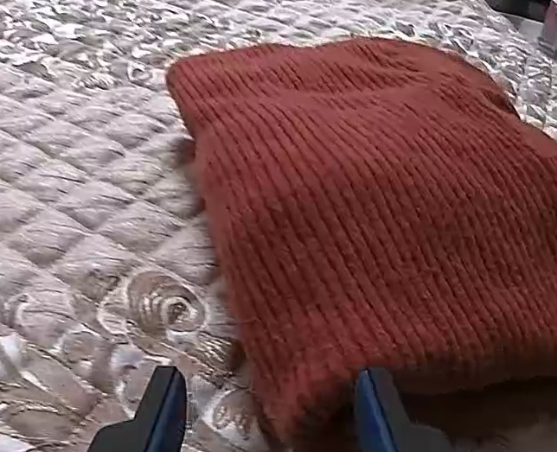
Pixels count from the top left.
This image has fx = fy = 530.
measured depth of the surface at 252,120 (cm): 20.3
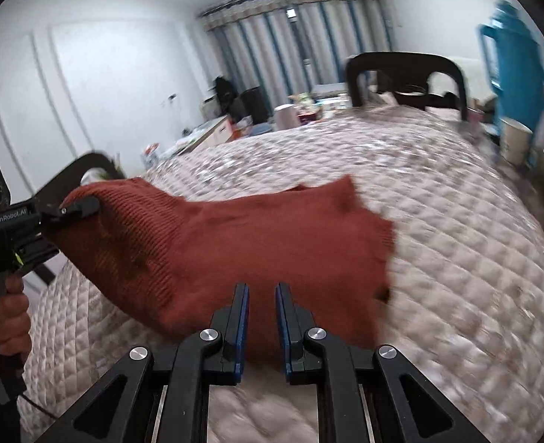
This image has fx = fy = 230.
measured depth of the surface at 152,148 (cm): 162.7
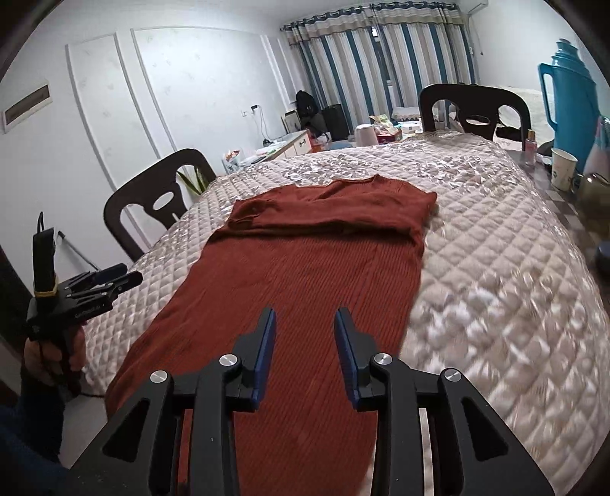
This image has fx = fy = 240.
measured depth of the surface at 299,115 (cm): 315.2
